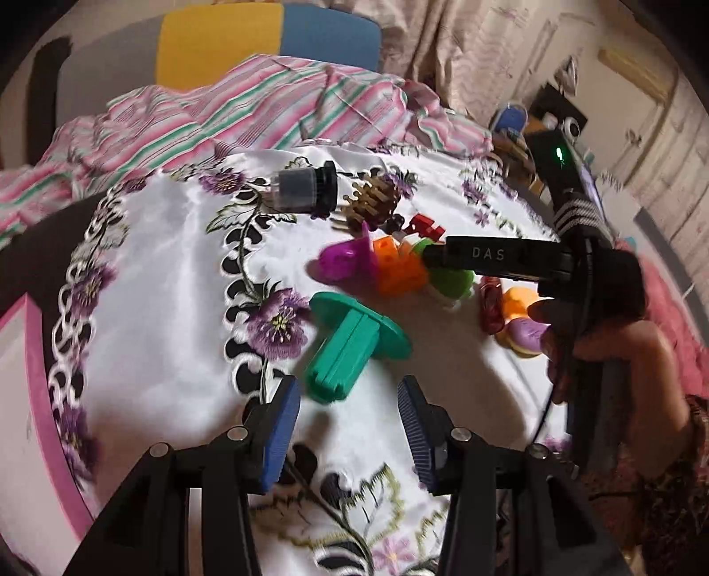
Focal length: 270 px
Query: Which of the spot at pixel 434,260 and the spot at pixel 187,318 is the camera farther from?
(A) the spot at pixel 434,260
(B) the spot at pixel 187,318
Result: (A) the spot at pixel 434,260
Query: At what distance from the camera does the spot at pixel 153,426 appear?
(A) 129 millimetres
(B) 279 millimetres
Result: (A) 129 millimetres
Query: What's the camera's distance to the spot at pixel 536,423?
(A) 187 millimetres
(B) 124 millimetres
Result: (A) 187 millimetres
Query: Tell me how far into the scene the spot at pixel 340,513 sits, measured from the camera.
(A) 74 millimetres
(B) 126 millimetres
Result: (B) 126 millimetres
